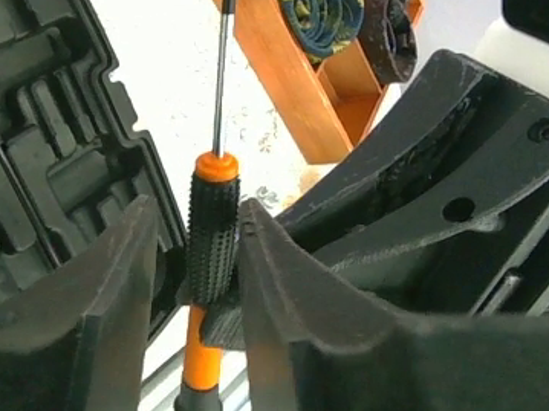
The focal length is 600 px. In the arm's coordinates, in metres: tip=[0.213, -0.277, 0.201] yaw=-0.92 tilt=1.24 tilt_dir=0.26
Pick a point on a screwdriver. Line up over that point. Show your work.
Screwdriver: at (213, 214)
Where the gripper would land: (193, 209)
Gap right in the image ≈ 0.001 m
Gap up in the image ≈ -0.002 m
Image right, in the arm's axes = (cos(yaw), sin(yaw)) = (cos(-0.92), sin(-0.92)) = (0.606, -0.796)
Image up, in the arm's axes = (-sin(yaw), cos(yaw)) = (0.796, 0.606)
Move = gap right × image right + gap up × image up = 0.001 × (0.606, -0.796) + (-0.002) × (0.796, 0.606) = (-0.001, -0.002) m
Target = tip + move = (0.213, -0.277) + (-0.001, -0.002) = (0.212, -0.279) m
Distance to move = √((-0.001)² + (-0.002)²) = 0.002 m
Lined up before the move (within 0.02 m)? 0.002 < 0.02, so yes
